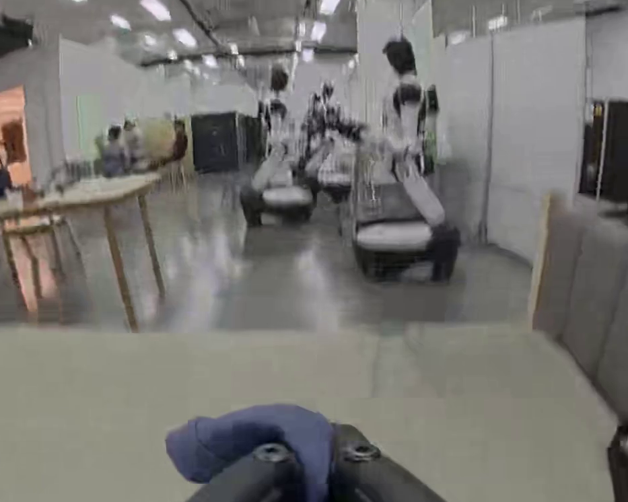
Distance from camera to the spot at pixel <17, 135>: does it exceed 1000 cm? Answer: No.
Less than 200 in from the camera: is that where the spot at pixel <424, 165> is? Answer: Yes.
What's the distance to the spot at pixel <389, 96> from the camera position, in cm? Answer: The camera is 219.2 cm from the spot at pixel <389, 96>.
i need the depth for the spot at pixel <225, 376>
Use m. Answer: The depth is 0.812 m.
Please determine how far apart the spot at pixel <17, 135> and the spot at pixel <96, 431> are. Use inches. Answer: I get 297.5 in.
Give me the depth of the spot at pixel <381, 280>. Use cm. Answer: The depth is 244.1 cm.
